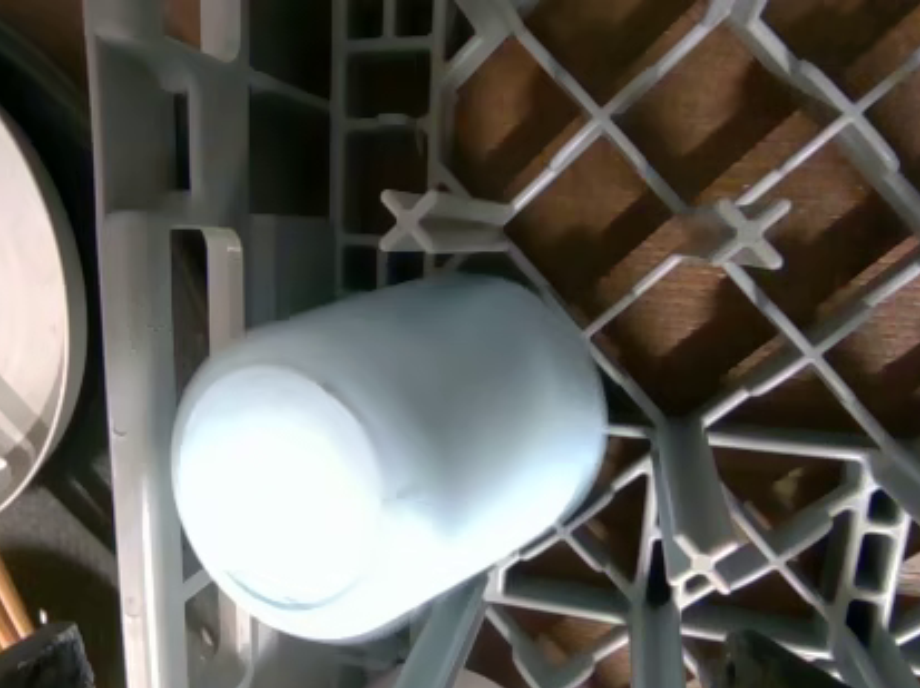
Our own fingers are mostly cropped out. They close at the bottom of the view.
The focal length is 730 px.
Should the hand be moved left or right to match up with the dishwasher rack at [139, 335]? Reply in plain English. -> Left.
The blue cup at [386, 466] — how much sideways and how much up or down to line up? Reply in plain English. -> 0.00 metres to the left and 0.01 metres up, then it's aligned.
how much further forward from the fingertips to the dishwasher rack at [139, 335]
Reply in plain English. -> 0.06 metres or so.
